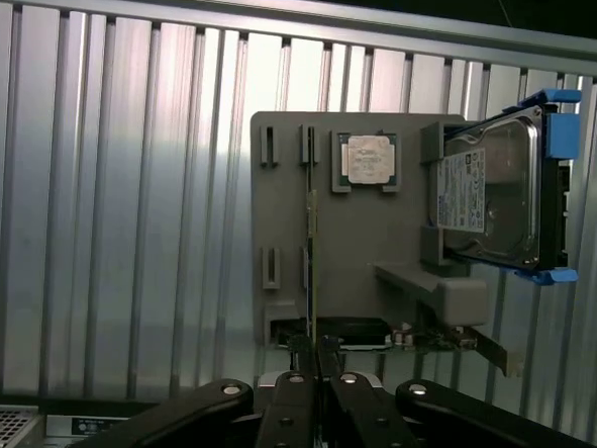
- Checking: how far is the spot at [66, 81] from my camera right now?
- Around 35.1 cm.
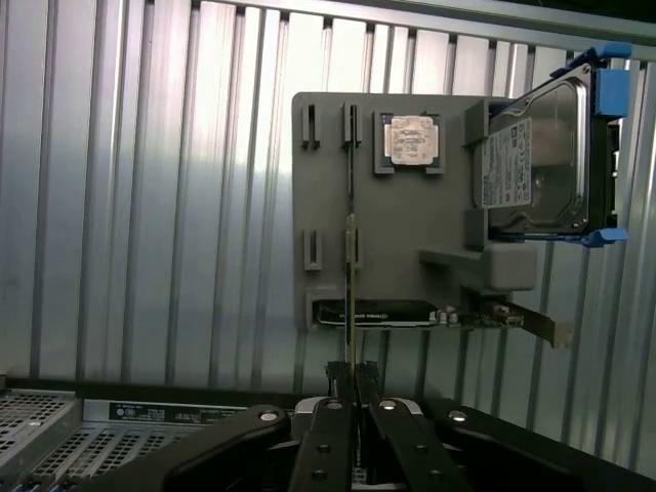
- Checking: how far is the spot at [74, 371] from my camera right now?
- Around 36.0 cm.
